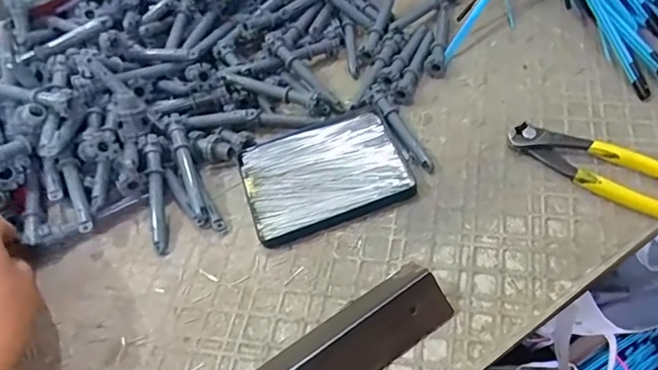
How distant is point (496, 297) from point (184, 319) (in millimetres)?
217

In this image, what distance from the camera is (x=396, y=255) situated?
1.187 ft

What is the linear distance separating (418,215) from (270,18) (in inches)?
10.44

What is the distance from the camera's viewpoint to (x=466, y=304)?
0.329 m

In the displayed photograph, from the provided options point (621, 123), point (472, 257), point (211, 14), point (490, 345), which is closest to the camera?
point (490, 345)

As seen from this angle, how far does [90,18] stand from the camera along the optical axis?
19.30 inches

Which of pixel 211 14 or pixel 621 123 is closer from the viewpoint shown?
pixel 621 123

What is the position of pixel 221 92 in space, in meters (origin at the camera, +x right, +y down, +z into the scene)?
(-0.092, -0.080, 0.459)

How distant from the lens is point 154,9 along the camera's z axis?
508 millimetres

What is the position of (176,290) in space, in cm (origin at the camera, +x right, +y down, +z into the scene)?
(-10.9, 7.7, 37.6)

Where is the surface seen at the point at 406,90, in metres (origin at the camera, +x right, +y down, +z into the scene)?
(0.069, -0.082, 0.441)

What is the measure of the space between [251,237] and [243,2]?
0.877 ft

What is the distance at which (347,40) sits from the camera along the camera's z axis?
19.87 inches

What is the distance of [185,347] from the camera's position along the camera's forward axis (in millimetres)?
348

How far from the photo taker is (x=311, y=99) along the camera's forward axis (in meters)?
0.440

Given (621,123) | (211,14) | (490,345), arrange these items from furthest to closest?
(211,14)
(621,123)
(490,345)

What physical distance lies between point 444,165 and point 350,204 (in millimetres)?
85

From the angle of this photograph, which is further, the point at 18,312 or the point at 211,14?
the point at 211,14

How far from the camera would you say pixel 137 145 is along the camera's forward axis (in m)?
0.426

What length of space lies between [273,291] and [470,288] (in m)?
0.139

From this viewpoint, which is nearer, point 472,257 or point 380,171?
point 472,257

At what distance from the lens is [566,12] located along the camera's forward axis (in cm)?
48.9

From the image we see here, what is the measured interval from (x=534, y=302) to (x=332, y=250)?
14.7 cm
